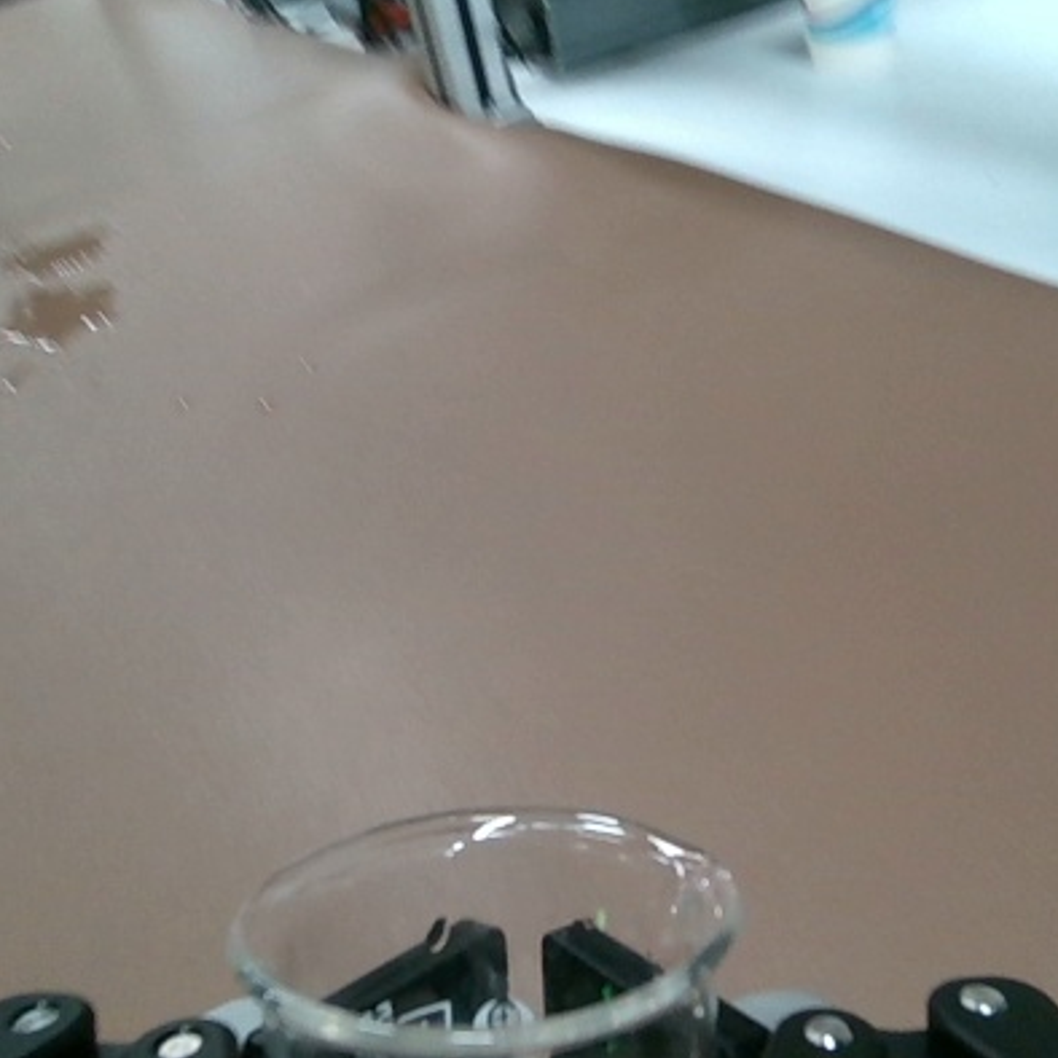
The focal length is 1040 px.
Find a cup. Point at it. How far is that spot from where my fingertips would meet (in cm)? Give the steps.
Where the fingertips would meet: at (533, 930), depth ≈ 16.4 cm
Cup: at (484, 984), depth ≈ 13.3 cm
Ahead = object depth - fingertip depth = 13.3 - 16.4 = -3.1 cm
Right of the fingertips ≈ -0.4 cm
Down from the fingertips ≈ -0.4 cm
Total distance = sqrt(ahead^2 + right^2 + down^2) = sqrt((-3.1)^2 + (-0.4)^2 + (-0.4)^2) = 3.2 cm
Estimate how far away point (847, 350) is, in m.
0.40
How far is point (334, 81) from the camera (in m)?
0.82
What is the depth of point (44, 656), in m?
0.35
